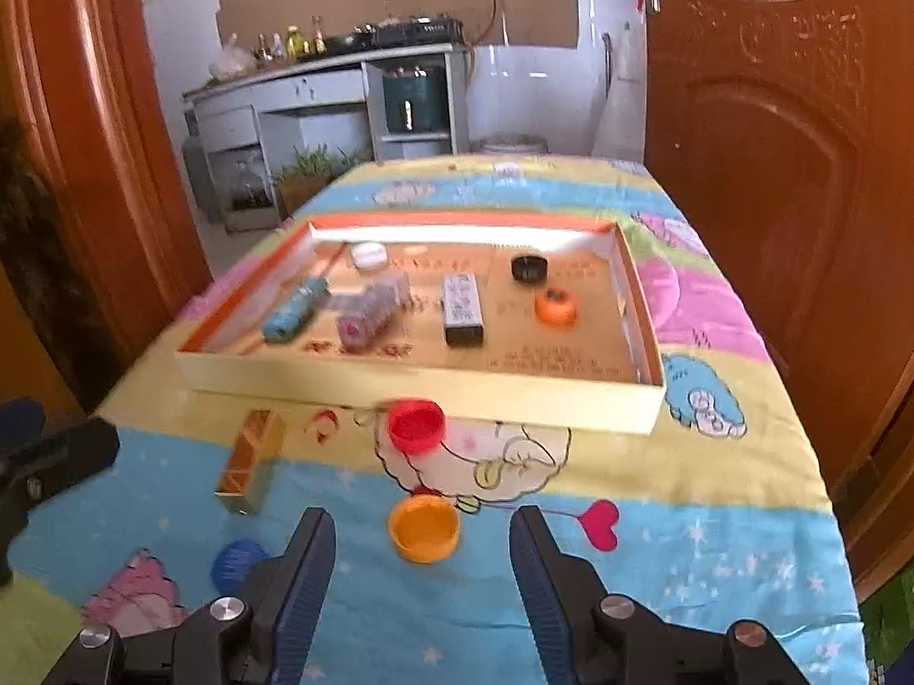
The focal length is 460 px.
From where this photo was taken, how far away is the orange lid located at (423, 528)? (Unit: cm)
About 19.9 cm.
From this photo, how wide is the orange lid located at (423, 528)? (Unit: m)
Maybe 0.031 m.
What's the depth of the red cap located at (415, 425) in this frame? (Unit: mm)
Depth: 247 mm.
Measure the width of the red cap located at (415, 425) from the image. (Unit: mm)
It's about 31 mm across.
